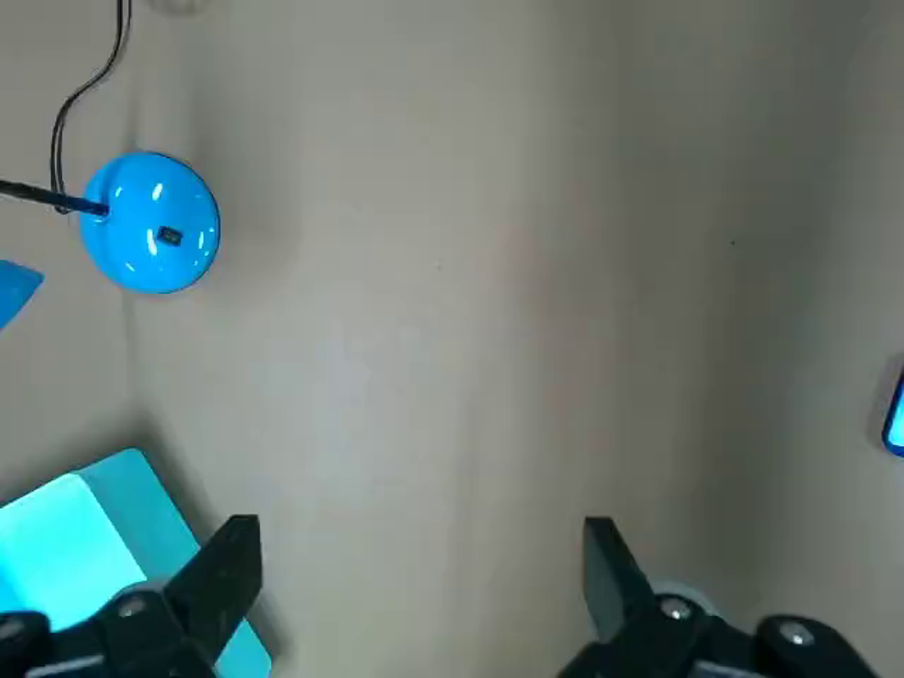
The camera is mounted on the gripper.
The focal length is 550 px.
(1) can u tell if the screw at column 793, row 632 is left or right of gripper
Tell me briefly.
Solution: Right, judging by the image.
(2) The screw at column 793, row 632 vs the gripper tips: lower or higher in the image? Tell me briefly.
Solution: In the image, the screw at column 793, row 632 appears lower than the gripper tips.
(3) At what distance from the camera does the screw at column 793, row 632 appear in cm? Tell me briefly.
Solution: Close to 8.9 cm.
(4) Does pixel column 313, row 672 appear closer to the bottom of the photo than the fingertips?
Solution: Yes.
